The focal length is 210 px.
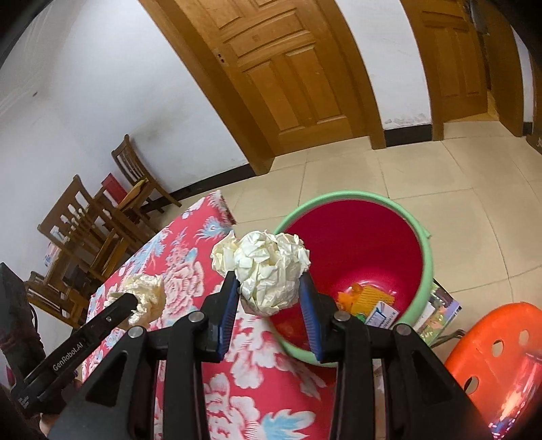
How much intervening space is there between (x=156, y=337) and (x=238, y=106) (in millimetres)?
1538

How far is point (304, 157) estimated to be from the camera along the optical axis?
1.477 metres

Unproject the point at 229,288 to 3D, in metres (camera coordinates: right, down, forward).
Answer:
(-0.019, 0.030, 0.093)

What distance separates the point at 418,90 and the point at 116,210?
2.139m

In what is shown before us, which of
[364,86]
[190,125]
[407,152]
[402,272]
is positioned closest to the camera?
[402,272]

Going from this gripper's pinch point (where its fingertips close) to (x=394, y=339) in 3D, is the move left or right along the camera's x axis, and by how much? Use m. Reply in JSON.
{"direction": "right", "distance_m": 0.044}

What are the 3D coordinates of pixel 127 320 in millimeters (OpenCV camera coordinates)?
(-137, 94, 152)

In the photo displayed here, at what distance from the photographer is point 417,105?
33.46 inches

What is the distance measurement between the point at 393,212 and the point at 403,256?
0.291 ft

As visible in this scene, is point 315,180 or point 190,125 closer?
point 315,180

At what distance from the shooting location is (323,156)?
4.505ft

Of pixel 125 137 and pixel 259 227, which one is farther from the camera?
pixel 125 137

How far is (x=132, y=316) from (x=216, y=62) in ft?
5.159

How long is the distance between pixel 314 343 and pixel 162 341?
5.7cm

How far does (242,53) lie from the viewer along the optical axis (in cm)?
104.8

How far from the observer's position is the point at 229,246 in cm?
11.4

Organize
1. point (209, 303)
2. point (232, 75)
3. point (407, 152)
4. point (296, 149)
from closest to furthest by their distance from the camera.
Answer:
point (209, 303) → point (407, 152) → point (232, 75) → point (296, 149)

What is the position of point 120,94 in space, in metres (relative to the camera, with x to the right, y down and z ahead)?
(-1.264, -1.108, 1.169)

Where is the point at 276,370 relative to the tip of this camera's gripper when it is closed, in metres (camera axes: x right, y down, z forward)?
(0.006, 0.108, 0.039)

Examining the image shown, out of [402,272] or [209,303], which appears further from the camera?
[402,272]

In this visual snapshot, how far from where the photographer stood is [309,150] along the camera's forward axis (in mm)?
1507

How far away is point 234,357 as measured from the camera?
196mm

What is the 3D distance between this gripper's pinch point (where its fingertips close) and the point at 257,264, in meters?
0.033

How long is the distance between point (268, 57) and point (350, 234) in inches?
52.08

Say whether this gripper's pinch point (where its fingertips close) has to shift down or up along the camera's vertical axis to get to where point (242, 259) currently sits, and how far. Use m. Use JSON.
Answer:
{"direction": "up", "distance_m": 0.019}

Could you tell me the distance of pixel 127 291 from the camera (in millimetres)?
170

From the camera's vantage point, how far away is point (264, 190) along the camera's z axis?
144.5cm
